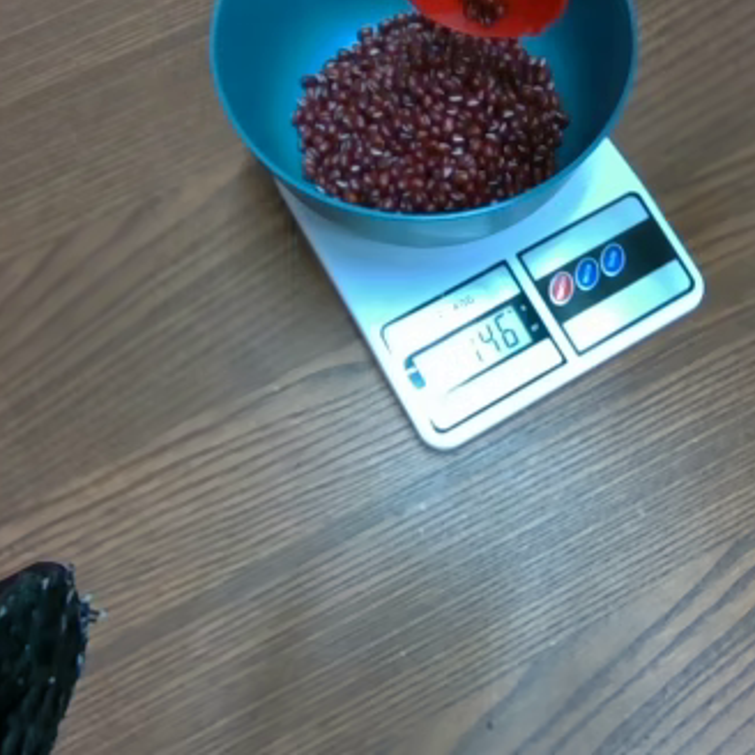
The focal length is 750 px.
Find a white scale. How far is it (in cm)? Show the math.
Pixel: (493, 316)
Edge pixels: (356, 325), (631, 170)
Apparent span = sqrt((631 - 356)^2 + (325 - 170)^2) = 316 px
Physical span: about 15.3 cm
Distance = focal length * physical span / apparent span = 750 * 15.3 / 316 = 36.3 cm
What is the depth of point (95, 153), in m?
0.39
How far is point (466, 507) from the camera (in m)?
0.34
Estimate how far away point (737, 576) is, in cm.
33.0
